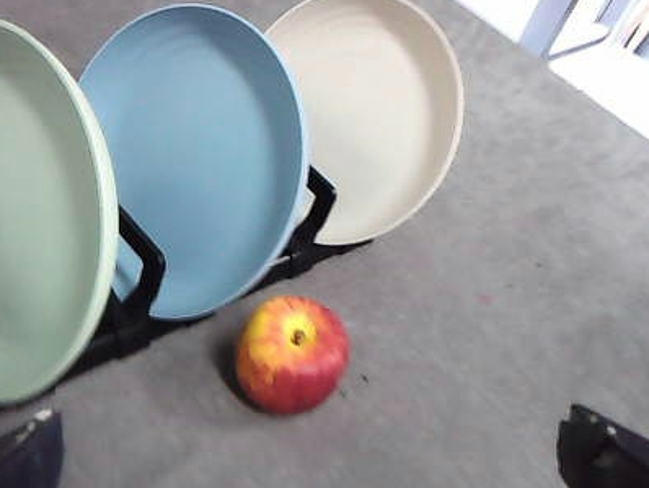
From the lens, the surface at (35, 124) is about 41.8 cm away.
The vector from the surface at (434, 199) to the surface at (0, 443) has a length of 64.5 cm.
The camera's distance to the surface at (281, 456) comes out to 47.3 cm.
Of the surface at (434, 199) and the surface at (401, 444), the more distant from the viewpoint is the surface at (434, 199).
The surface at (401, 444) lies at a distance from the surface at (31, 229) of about 27.9 cm.
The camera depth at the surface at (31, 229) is 42.2 cm.
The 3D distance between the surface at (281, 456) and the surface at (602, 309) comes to 36.4 cm.
